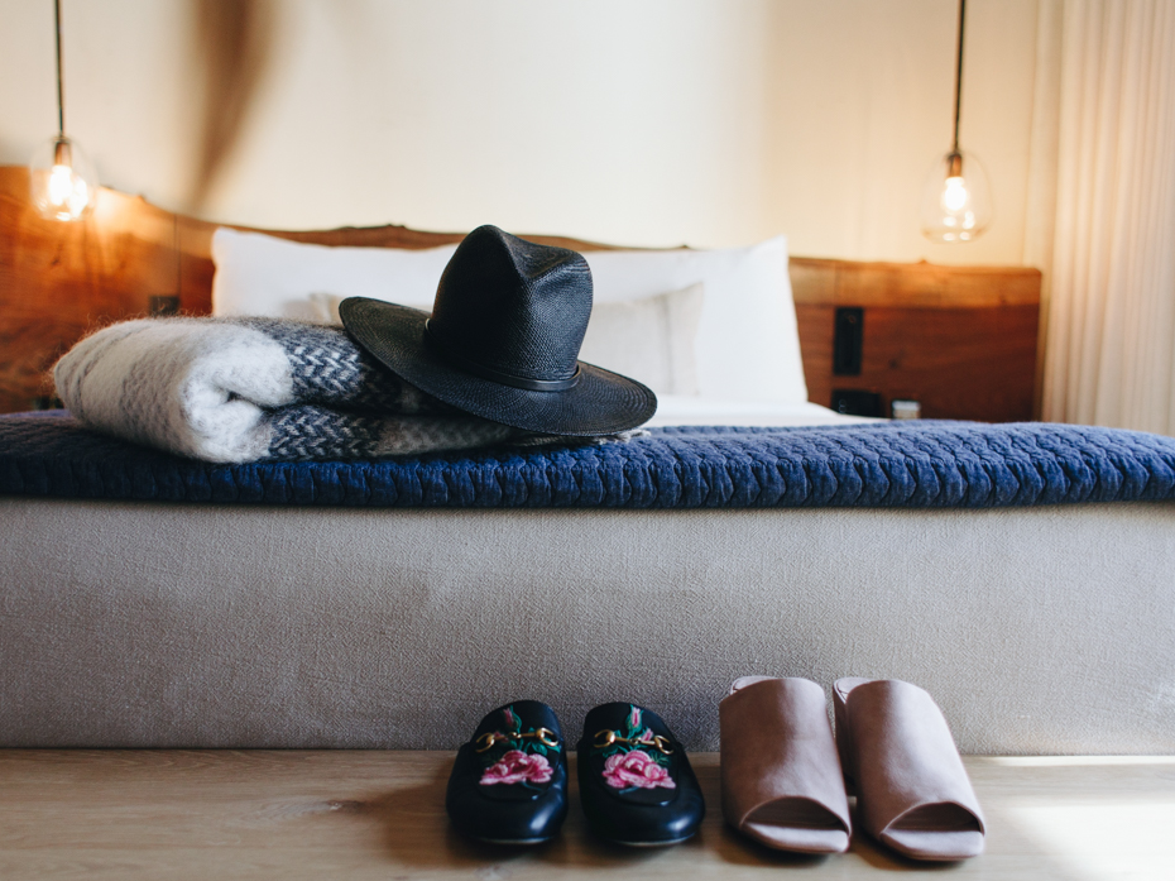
Operator: What is the length of the gray and white wool blanket near [259, 394] at its widest or tallest, whichever is longer?
Options: 58.8 cm | 92.5 cm
Robot: 58.8 cm
Operator: I'm curious how wide the hat crown near [513, 310] is.
Options: 44.3 cm | 10.9 cm | 17.4 cm | 27.8 cm
Robot: 17.4 cm
Operator: Please tell me the depth of the black loafer near [511, 777] as seen from the camera.
Options: 183.0 cm | 350.5 cm | 671.6 cm | 95.5 cm
Robot: 95.5 cm
Operator: narrower than 5 cm, the black loafer near [511, 777]?
Options: Yes | No
Robot: No
Operator: What's the spatial distance between the black loafer near [511, 777] and the hat crown near [513, 310]?
Options: 18.7 cm | 30.9 cm | 51.3 cm
Robot: 51.3 cm
Operator: What would a ruler say the black wide-brim hat near [506, 340] is, lengthwise?
Options: 63.7 cm | 36.9 cm
Robot: 36.9 cm
